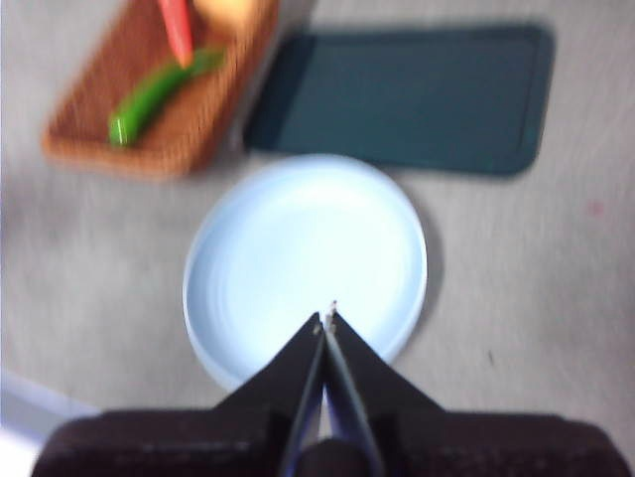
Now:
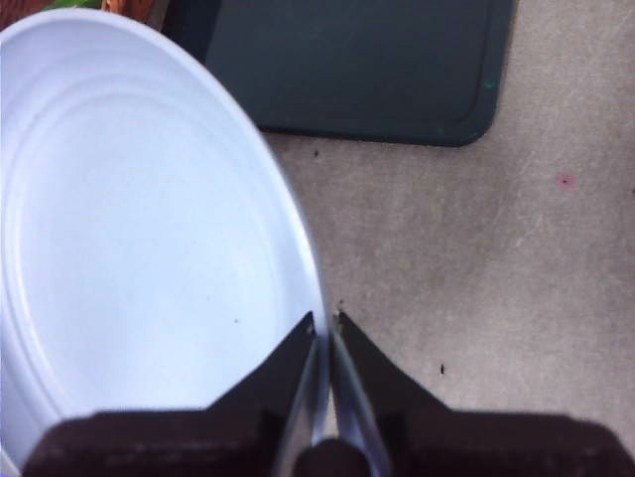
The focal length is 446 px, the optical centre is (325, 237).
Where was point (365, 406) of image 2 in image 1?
on the gripper
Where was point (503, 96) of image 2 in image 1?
[543, 142]
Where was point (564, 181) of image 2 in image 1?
[595, 208]
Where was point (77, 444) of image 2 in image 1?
on the gripper
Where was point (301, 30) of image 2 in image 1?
[376, 87]
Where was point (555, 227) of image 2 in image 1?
[589, 244]
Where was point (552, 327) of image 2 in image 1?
[588, 325]
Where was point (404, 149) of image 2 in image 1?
[459, 179]
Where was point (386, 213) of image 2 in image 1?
[442, 227]
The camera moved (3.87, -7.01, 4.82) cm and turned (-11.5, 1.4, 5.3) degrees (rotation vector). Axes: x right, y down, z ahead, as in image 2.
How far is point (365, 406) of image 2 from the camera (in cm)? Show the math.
Match in image 1: it moves with the camera, so can't triangulate
Estimated depth: about 8.2 cm
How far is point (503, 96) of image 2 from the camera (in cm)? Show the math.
Match in image 1: (543, 142)
Lens distortion: small
Corrected for the turn = (543, 142) rotated by (11.5, -1.4, -5.3) degrees = (530, 24)
Parallax in y = 24 - 96 = -72 px
Pixels from centre = 24 - 237 = -213 px
Depth = (focal length * move down - pixels from centre * move ahead) / parallax = (446 * (-7.01) - (-213) * 4.82) / (-72) = (-3126.46 - (-1026.66)) / (-72) = -2099.8 / (-72) = 29.2 cm
